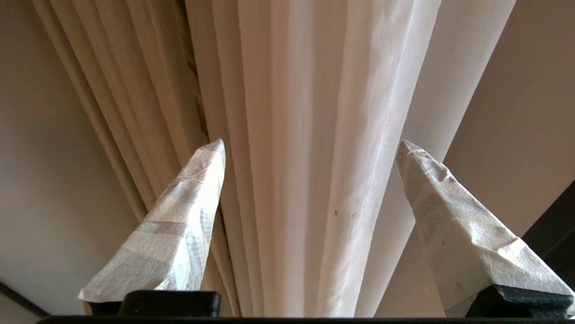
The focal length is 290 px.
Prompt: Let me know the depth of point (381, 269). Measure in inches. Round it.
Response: about 15in

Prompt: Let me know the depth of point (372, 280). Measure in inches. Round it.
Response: about 16in

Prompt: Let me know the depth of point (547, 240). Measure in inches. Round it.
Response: about 14in

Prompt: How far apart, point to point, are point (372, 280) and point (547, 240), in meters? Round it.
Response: about 0.22m

